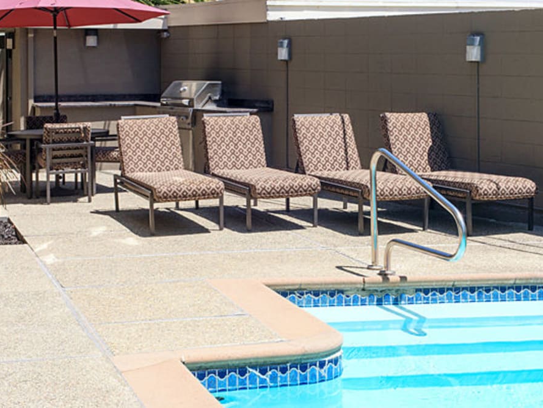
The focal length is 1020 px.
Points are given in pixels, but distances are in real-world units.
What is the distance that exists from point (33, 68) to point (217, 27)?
2.89 m

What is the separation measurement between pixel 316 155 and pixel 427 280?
3.54m

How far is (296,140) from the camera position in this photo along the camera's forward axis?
1105 centimetres

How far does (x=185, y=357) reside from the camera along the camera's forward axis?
18.5 ft

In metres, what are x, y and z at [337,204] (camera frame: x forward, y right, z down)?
(12.01, 0.78, 0.00)

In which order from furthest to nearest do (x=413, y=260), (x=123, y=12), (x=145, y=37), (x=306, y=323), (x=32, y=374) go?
1. (x=145, y=37)
2. (x=123, y=12)
3. (x=413, y=260)
4. (x=306, y=323)
5. (x=32, y=374)

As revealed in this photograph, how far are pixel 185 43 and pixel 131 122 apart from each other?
5.45m

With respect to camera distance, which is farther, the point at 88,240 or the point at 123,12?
the point at 123,12

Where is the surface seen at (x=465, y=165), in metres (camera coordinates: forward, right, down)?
(11.20, 2.12, -0.42)

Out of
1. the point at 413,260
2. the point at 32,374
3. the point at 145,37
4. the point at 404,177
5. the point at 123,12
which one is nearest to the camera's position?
the point at 32,374

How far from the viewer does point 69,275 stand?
7874 millimetres

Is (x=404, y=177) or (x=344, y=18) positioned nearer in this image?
(x=404, y=177)

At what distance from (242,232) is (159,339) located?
13.2 feet

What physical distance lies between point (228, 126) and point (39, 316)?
498cm

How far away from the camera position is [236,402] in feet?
19.0

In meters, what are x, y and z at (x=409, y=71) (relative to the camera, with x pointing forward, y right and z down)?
(11.90, 1.61, -1.54)

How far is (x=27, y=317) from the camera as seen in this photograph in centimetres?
653

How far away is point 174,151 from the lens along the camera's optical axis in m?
11.1

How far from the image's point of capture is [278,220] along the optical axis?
1073cm

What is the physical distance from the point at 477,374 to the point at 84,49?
11051mm

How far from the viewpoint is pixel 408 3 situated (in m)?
15.4

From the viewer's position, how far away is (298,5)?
14.4 meters

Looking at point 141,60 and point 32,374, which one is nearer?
point 32,374
